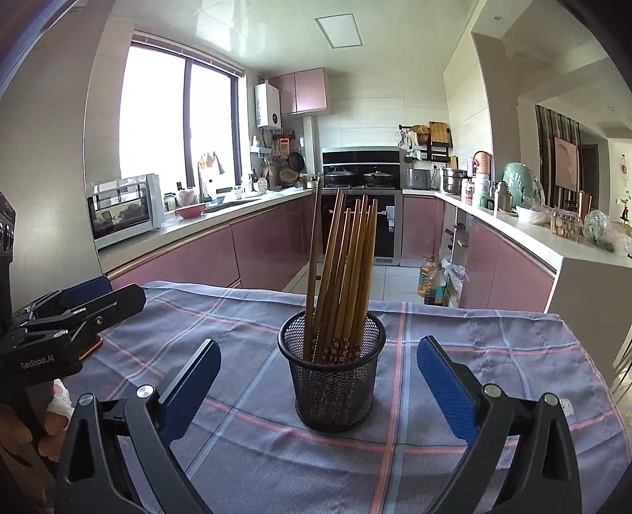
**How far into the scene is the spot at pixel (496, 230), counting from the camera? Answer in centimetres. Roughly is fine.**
approximately 77 cm

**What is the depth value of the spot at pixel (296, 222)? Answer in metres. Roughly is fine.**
approximately 2.12 m

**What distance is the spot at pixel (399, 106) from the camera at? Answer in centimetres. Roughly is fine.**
approximately 218 cm

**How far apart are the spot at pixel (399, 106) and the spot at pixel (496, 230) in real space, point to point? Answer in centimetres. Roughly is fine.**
approximately 224 cm

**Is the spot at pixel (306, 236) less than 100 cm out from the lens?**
no

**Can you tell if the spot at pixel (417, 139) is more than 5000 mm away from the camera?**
no

